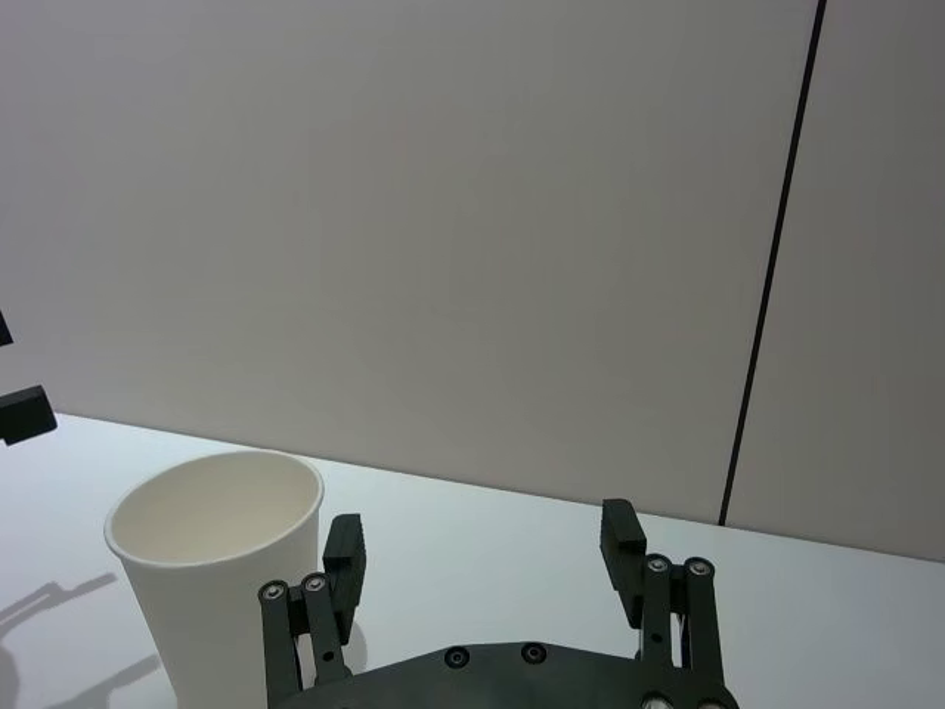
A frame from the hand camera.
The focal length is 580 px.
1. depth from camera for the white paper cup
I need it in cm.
27.6 centimetres.
